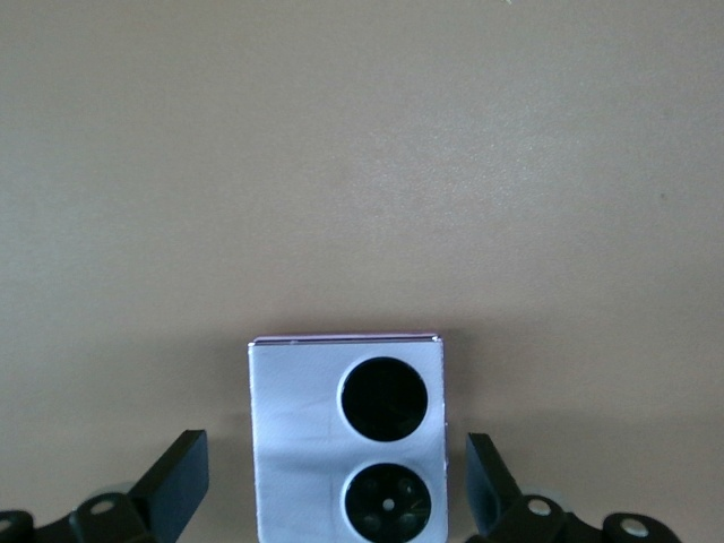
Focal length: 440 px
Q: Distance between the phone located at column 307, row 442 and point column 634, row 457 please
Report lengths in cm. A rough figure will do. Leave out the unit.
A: 13
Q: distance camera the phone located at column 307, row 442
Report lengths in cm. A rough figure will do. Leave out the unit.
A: 17
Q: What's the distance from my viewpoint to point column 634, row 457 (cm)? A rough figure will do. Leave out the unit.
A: 17
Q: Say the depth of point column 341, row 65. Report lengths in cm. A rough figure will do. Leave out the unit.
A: 17
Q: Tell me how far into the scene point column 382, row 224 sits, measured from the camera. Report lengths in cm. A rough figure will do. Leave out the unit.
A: 18
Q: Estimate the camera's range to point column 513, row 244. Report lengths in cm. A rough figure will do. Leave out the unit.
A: 17
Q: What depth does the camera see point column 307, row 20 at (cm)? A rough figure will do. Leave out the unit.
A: 17
